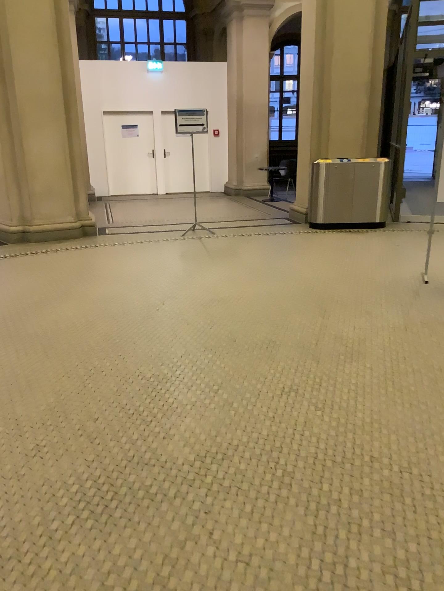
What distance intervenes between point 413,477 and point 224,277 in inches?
120

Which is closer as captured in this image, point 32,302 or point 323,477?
point 323,477

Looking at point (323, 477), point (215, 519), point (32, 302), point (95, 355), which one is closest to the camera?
point (215, 519)

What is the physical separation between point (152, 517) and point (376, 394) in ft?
4.64

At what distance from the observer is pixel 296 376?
291cm

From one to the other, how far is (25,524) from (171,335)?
1823 millimetres

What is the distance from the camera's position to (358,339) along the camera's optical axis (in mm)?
3396

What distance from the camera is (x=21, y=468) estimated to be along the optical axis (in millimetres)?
2133

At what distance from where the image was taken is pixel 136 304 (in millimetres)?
4125

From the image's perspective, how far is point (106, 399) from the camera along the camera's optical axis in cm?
269

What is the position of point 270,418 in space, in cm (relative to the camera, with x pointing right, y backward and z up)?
(25, -249, -65)

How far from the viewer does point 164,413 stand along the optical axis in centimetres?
256

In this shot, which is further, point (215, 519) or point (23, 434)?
point (23, 434)

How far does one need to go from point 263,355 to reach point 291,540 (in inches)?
59.7

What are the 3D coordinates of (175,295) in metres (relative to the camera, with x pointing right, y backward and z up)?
(-0.40, -4.34, -0.06)

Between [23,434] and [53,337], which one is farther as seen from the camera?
[53,337]

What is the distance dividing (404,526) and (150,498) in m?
0.96

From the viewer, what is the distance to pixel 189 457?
7.21 ft

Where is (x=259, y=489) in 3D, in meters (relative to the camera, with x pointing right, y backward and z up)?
(0.15, -1.98, -0.81)

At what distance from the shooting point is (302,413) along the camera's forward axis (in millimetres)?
2523

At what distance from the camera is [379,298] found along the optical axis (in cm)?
423

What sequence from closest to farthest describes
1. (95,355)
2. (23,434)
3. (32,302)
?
(23,434)
(95,355)
(32,302)

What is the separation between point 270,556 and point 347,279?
339 cm
